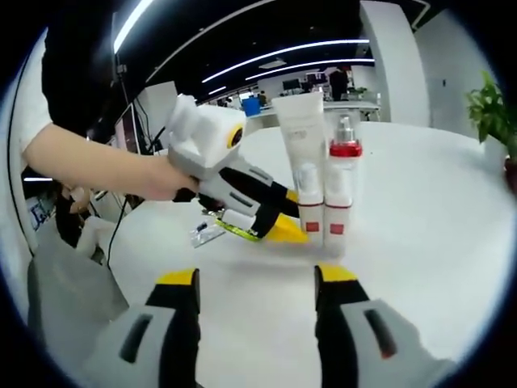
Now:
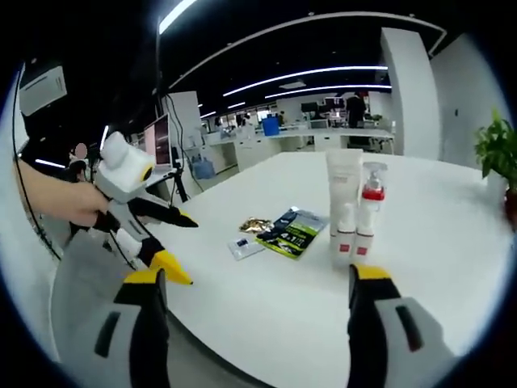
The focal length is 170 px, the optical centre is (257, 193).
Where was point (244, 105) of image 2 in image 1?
[225, 89]
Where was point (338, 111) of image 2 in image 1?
[320, 86]
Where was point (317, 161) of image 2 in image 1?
hidden
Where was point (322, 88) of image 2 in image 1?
[303, 65]
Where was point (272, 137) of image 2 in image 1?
[253, 117]
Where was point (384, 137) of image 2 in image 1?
[369, 107]
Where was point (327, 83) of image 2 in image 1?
[308, 60]
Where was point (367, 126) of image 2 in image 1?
[351, 98]
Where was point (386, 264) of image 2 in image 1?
[376, 244]
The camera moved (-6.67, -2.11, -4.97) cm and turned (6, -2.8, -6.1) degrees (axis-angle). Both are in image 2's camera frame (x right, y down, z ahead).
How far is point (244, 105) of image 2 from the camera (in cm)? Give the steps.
Same point in image 1: (225, 89)
Lens distortion: too large to triangulate
Depth by eye ≈ 541.6 cm
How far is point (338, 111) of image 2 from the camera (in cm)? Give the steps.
Same point in image 1: (320, 86)
Lens distortion: too large to triangulate
Depth by eye ≈ 404.7 cm
